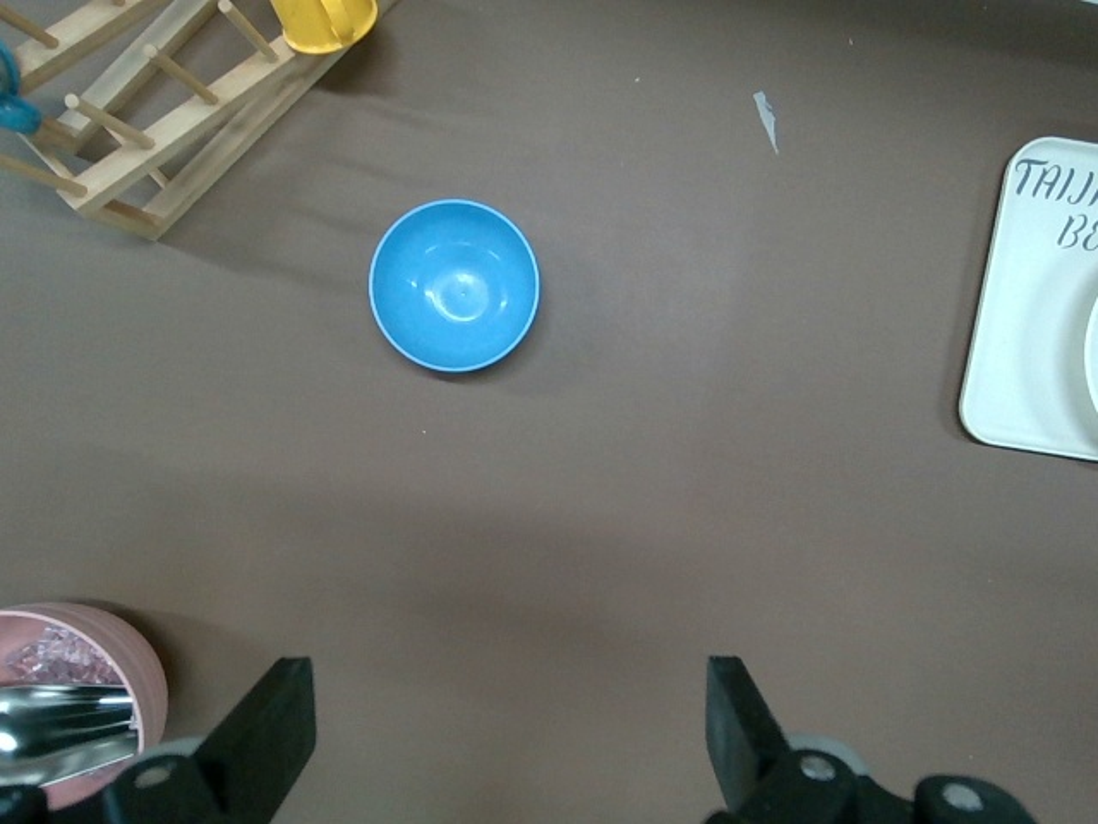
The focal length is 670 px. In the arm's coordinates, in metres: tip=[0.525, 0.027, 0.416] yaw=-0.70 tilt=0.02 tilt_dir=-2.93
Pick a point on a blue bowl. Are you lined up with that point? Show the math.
Blue bowl: pixel (455, 287)
Spot straight below the gripper: (549, 441)
Offset right in the picture ~ -0.074 m
Offset up in the picture ~ 0.133 m
Picture right, in the arm's axes = (cos(yaw), sin(yaw)) = (cos(-0.70), sin(-0.70)) = (0.765, -0.644)
Picture up, in the arm's axes = (-sin(yaw), cos(yaw)) = (0.644, 0.765)
Move = offset right * picture right + offset up * picture up = -0.074 * (0.765, -0.644) + 0.133 * (0.644, 0.765) = (0.029, 0.149) m
New position = tip + move = (0.525, 0.027) + (0.029, 0.149) = (0.554, 0.176) m
Distance to move = sqrt(0.029**2 + 0.149**2) = 0.152 m
Lined up (within 0.02 m)? 0.152 >= 0.02, so no
